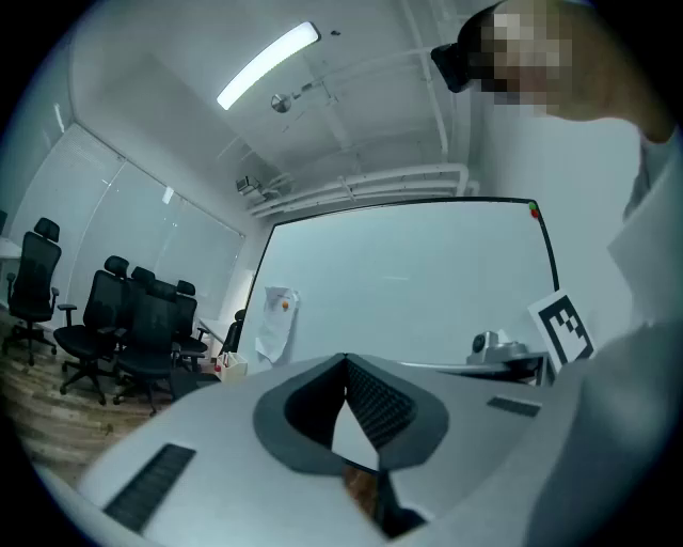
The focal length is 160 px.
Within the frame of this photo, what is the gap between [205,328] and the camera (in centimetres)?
177.9

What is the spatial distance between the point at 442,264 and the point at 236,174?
3299 mm

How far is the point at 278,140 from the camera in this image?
195.3cm

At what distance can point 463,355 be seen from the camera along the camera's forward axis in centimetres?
31.4

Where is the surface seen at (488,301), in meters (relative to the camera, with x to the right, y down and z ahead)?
(0.368, 0.070, 0.325)

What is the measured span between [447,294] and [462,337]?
0.379ft

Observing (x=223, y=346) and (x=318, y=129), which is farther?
(x=318, y=129)

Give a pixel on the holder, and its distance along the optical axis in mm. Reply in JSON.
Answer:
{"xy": [231, 365], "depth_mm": 588}

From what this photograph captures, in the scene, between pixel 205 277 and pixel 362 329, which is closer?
pixel 362 329

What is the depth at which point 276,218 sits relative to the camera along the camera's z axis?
2.777 metres

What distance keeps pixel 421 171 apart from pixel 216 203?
2.891 meters

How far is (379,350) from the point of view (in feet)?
1.339

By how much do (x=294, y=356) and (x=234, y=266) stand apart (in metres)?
2.619

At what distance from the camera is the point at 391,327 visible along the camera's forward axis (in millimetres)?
418

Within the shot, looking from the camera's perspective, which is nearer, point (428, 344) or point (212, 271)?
point (428, 344)

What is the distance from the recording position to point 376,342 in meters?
0.421

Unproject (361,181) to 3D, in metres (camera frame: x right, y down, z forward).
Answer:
(0.193, -1.005, 1.591)

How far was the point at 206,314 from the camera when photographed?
206.4 centimetres
